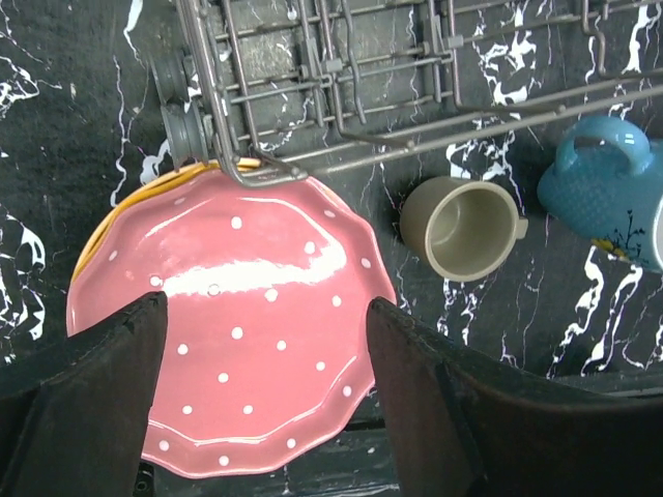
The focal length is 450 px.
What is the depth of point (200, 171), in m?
0.236
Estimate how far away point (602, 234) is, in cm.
28.6
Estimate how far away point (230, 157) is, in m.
0.194
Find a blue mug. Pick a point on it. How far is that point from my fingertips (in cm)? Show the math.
Where the fingertips would meet: at (264, 306), depth: about 14.9 cm
Blue mug: at (629, 191), depth: about 26.1 cm
Ahead = object depth - fingertip depth = 26.1 - 14.9 = 11.2 cm
Right of the fingertips: about 21.3 cm
Down from the fingertips: about -5.4 cm
Straight-line distance = sqrt(ahead^2 + right^2 + down^2) = sqrt(11.2^2 + 21.3^2 + (-5.4)^2) = 24.7 cm
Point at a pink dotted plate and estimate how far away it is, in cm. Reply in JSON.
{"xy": [259, 258], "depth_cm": 26.7}
